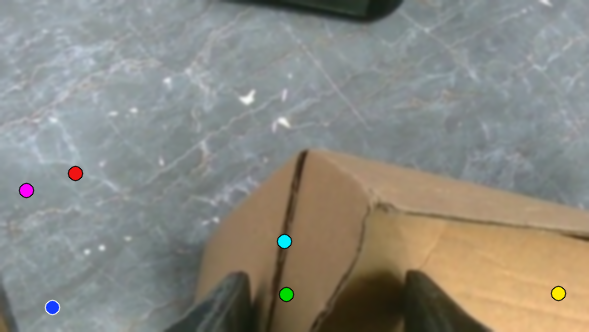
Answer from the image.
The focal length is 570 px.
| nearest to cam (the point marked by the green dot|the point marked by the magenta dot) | The point marked by the green dot. |
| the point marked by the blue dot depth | 284 mm. |
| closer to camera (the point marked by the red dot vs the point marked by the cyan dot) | The point marked by the cyan dot. |
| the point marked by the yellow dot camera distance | 159 mm. |
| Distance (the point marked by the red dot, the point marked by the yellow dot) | 242 mm. |
